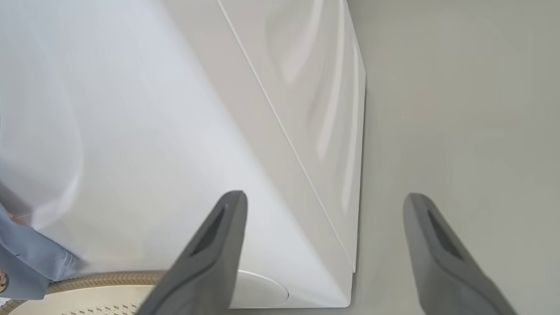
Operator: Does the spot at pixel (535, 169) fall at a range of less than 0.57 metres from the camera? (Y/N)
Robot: Y
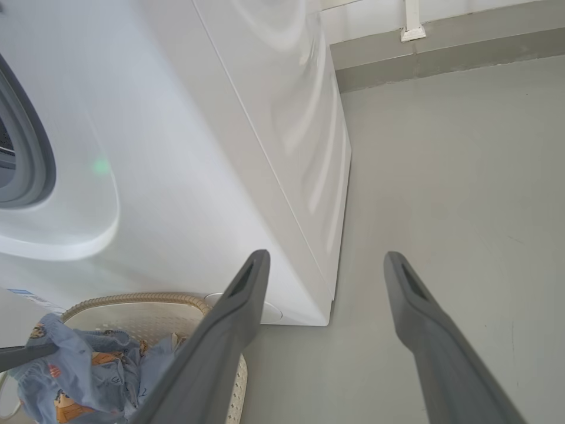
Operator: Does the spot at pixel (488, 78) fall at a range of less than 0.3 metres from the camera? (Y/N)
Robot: N
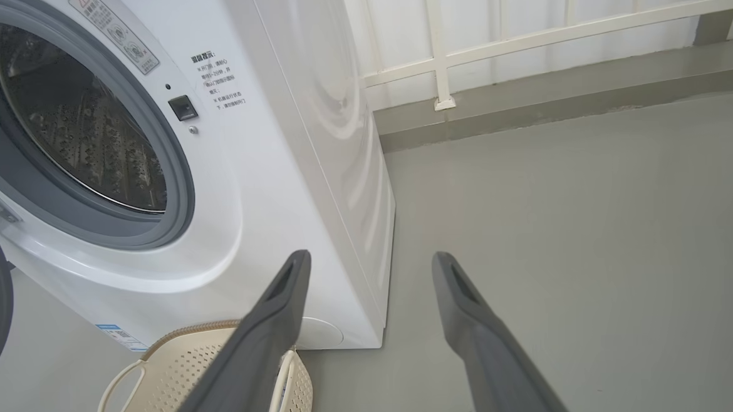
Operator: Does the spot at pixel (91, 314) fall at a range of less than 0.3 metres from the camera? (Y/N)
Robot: N
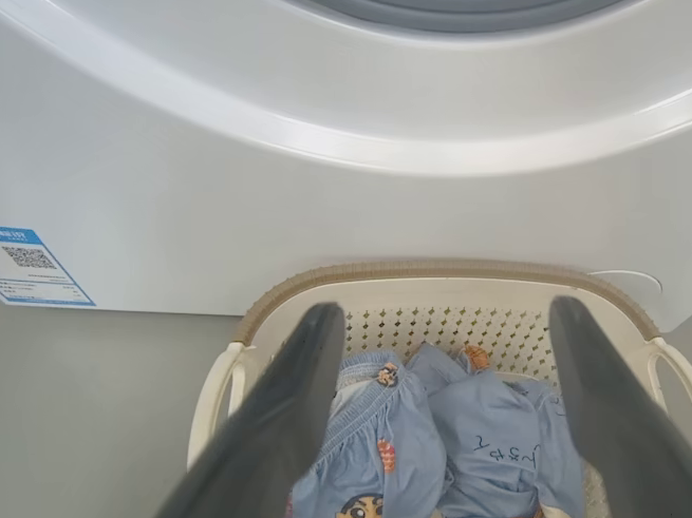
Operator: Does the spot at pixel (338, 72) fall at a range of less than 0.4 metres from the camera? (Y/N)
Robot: Y
